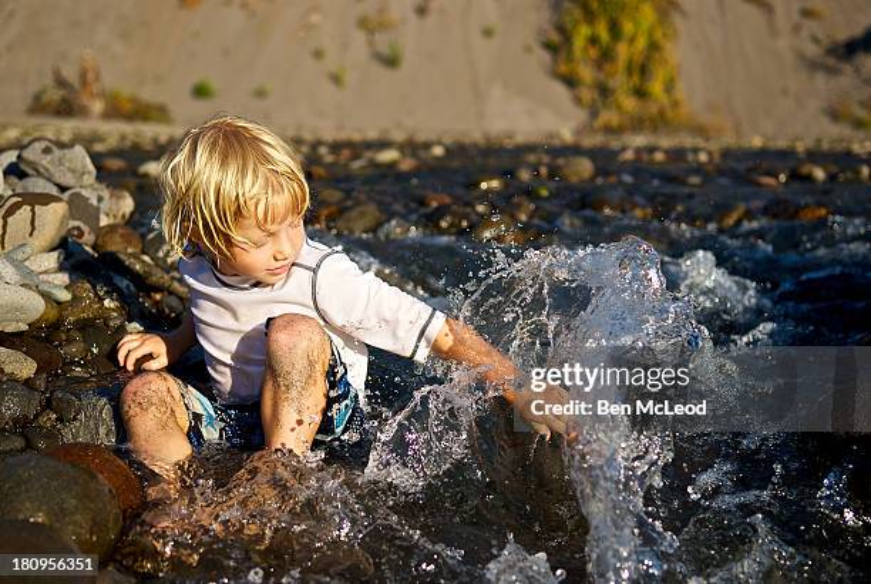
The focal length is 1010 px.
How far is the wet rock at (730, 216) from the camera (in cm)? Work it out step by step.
Opposite edges: (718, 226), (746, 207)
Real size: about 26.4 cm
Apparent size = sqrt((746 - 718)^2 + (226 - 207)^2) = 34 px
Distance from the camera = focal length * real size / apparent size = 1010 * 26.4 / 34 = 784.2 cm
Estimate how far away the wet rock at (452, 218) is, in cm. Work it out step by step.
Opposite edges: (425, 218), (479, 218)
Real size: about 37.7 cm
Apparent size = 479 - 425 = 54 px
Distance from the camera = focal length * real size / apparent size = 1010 * 37.7 / 54 = 705.1 cm
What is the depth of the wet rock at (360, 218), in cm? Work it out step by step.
Opposite edges: (338, 230), (378, 207)
Real size: about 32.2 cm
Apparent size = sqrt((378 - 338)^2 + (230 - 207)^2) = 46 px
Distance from the camera = focal length * real size / apparent size = 1010 * 32.2 / 46 = 707.0 cm
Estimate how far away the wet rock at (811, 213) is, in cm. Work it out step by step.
Opposite edges: (796, 213), (830, 213)
Real size: about 26.6 cm
Apparent size = 830 - 796 = 34 px
Distance from the camera = focal length * real size / apparent size = 1010 * 26.6 / 34 = 790.2 cm
